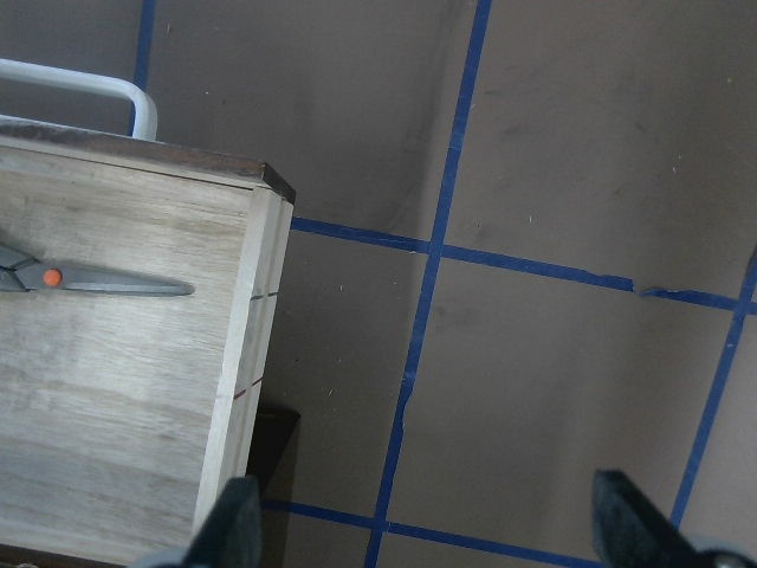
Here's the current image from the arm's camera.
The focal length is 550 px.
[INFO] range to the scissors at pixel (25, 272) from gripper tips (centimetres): 28
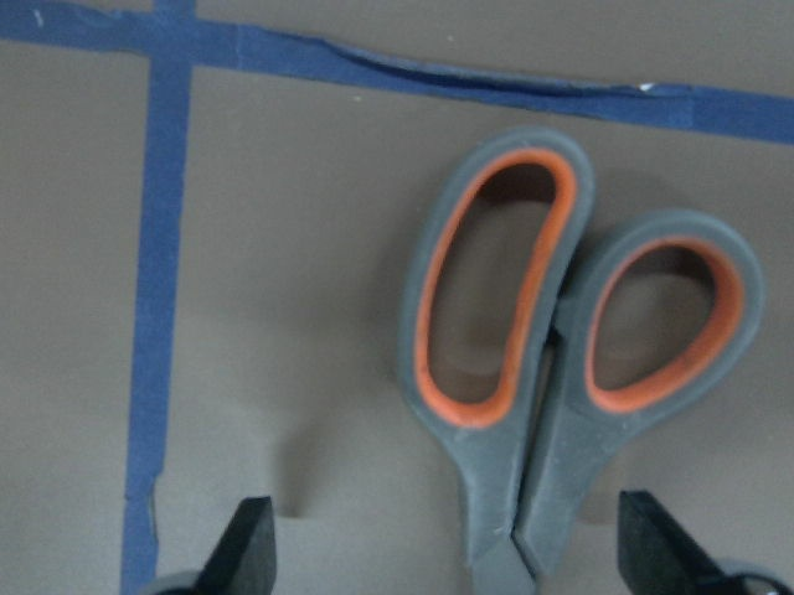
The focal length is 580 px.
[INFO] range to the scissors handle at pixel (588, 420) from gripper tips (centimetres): 5
